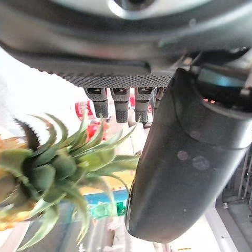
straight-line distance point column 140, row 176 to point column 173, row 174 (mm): 19
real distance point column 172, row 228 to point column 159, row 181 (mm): 37
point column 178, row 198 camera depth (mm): 67
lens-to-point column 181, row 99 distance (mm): 52
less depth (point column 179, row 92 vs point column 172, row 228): point column 179, row 92
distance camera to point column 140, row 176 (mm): 76
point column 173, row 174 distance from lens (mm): 61
